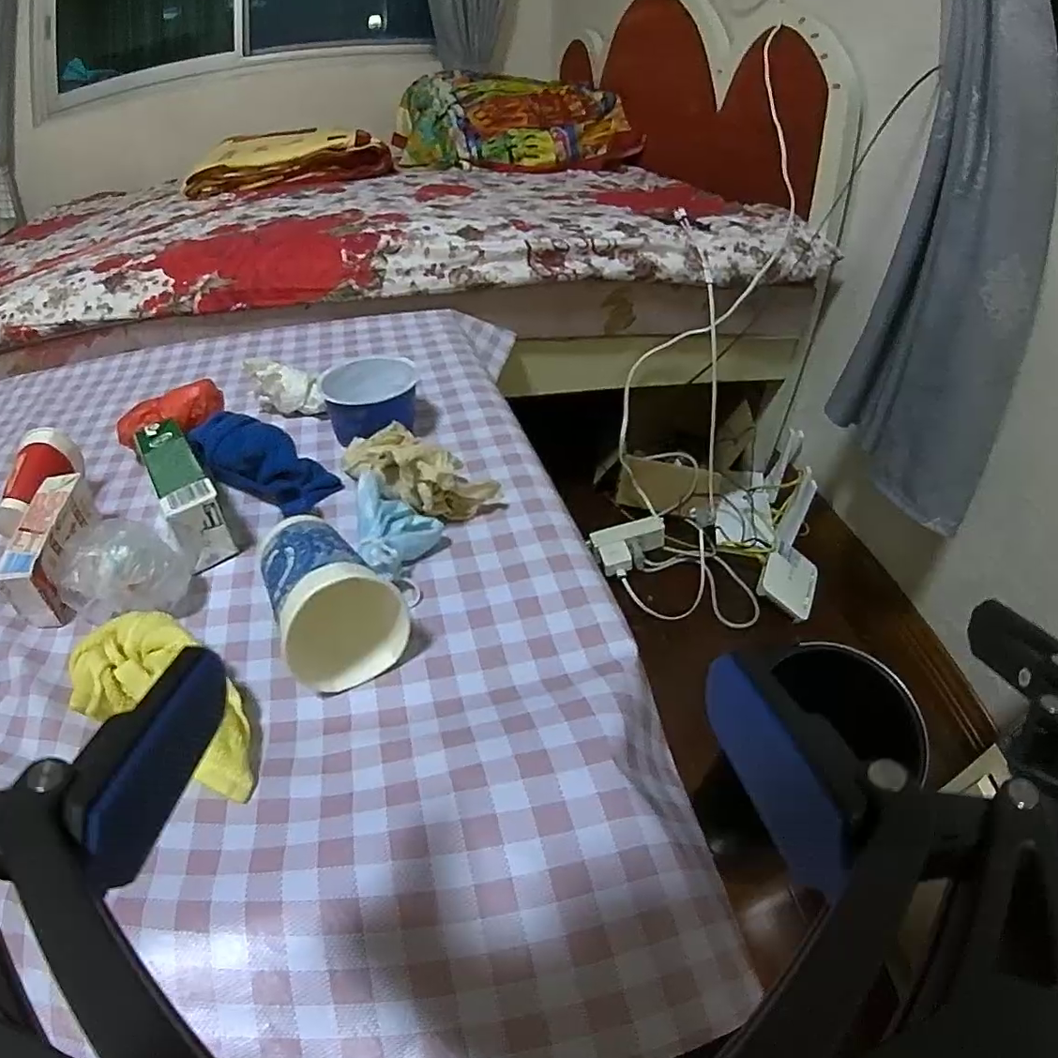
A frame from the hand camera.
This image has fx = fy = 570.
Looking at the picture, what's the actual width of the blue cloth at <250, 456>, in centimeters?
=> 5.3cm
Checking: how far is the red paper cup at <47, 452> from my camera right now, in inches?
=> 14.7in
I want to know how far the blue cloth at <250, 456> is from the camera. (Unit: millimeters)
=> 410mm
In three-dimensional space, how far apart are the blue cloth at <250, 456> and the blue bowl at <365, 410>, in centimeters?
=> 9.5cm
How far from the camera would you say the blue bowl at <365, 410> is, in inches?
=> 17.2in
